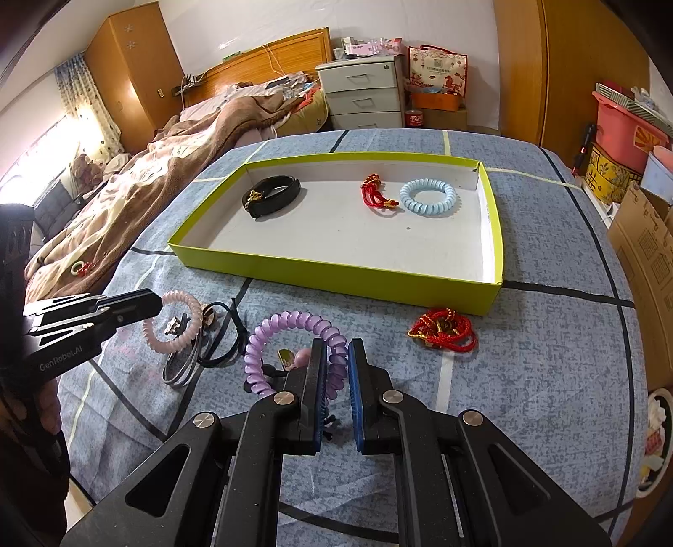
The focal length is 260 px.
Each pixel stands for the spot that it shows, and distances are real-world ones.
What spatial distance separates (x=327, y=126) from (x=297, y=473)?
4.743ft

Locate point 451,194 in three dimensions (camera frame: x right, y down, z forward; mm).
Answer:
(102, -77, 202)

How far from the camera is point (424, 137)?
0.980 feet

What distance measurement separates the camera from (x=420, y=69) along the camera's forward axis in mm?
1026

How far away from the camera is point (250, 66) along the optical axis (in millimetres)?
1305

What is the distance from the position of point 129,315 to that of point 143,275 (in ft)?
0.45

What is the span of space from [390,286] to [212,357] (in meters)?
0.13

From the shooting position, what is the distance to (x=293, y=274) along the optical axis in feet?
0.56

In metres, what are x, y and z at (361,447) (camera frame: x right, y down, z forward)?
(0.008, 0.048, 0.065)

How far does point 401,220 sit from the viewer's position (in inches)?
8.05

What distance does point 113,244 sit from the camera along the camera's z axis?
46.8 cm

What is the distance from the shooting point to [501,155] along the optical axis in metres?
0.25

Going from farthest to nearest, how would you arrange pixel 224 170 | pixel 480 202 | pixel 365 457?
pixel 224 170, pixel 480 202, pixel 365 457

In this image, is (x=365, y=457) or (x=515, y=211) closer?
(x=365, y=457)

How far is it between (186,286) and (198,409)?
0.12 metres

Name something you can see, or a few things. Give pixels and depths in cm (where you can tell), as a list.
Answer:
- red cord bracelet [443,330]
- black band [271,195]
- green tray [336,276]: 15.7 cm
- purple coil bracelet [290,349]

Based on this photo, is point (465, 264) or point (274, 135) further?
point (274, 135)

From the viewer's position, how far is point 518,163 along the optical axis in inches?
9.18
